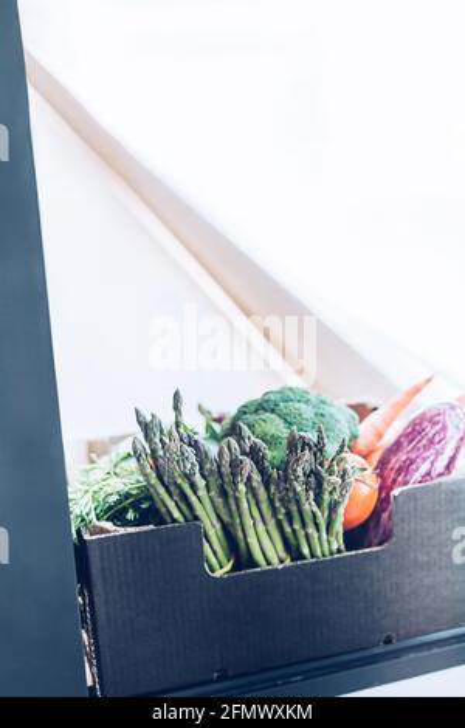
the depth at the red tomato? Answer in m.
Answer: 1.22
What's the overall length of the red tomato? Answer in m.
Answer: 0.07
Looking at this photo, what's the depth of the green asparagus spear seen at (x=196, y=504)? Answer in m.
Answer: 1.16
